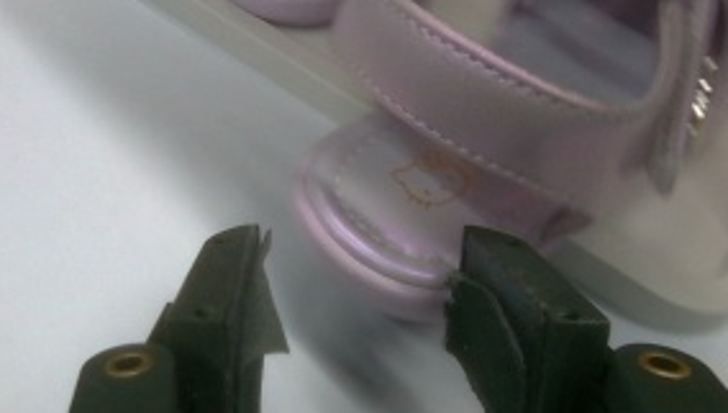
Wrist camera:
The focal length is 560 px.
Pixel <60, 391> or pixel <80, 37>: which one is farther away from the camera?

pixel <80, 37>

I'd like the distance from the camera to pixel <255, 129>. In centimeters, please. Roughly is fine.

17 cm

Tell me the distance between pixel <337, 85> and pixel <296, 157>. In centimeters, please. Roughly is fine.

3 cm

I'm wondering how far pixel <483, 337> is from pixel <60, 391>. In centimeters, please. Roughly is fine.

10 cm

